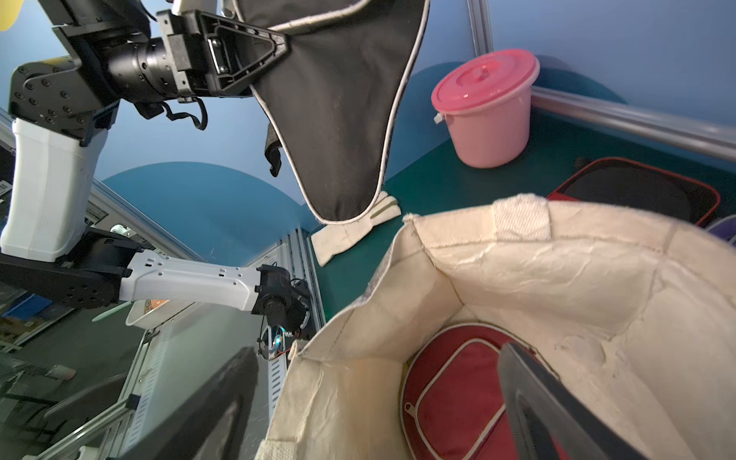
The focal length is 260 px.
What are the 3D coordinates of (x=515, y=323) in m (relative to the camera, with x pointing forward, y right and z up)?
(0.363, 0.209, -0.136)

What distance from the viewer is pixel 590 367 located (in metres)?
0.28

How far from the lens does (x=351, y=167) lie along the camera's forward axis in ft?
0.85

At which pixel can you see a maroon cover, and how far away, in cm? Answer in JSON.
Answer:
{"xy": [450, 390], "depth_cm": 36.2}

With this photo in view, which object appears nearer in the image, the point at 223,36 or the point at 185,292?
the point at 223,36

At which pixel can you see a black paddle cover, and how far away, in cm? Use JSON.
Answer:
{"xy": [342, 119], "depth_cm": 24.9}

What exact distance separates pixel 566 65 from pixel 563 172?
0.750 ft

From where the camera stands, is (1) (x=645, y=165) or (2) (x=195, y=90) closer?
(2) (x=195, y=90)

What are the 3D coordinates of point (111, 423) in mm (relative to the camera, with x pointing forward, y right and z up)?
(657, -651, -485)

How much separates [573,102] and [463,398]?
0.60 meters

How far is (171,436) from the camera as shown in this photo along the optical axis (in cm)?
6.5

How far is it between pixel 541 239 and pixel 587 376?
0.20 meters

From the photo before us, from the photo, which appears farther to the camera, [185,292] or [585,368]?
[185,292]

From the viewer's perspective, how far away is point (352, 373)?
268 millimetres

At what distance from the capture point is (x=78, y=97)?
249mm

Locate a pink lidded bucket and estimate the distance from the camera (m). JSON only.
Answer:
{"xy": [485, 111], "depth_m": 0.521}

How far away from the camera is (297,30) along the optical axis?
9.22 inches

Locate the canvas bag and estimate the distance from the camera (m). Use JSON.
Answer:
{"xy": [518, 271], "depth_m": 0.231}

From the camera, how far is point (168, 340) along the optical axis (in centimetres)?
78.0

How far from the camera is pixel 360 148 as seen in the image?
9.90 inches

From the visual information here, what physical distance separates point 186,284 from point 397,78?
42.3cm
